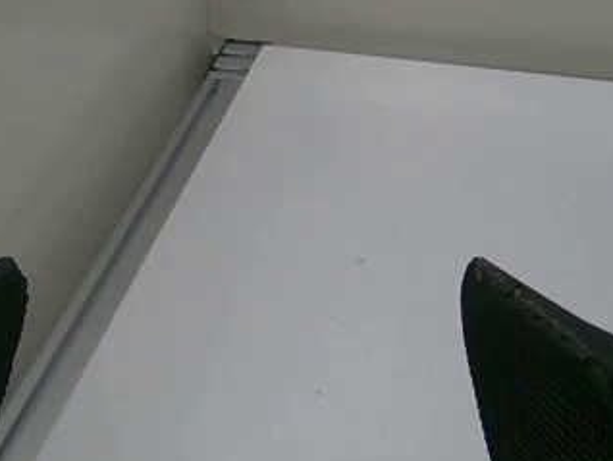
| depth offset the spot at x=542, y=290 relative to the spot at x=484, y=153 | -110 millimetres |
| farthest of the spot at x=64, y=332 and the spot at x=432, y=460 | the spot at x=64, y=332 |
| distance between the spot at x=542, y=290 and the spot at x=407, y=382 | 124 millimetres |
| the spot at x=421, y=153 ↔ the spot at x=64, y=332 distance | 320 millimetres |
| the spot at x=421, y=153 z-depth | 640 millimetres |
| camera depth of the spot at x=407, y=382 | 475 millimetres |
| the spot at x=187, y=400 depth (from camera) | 467 millimetres |
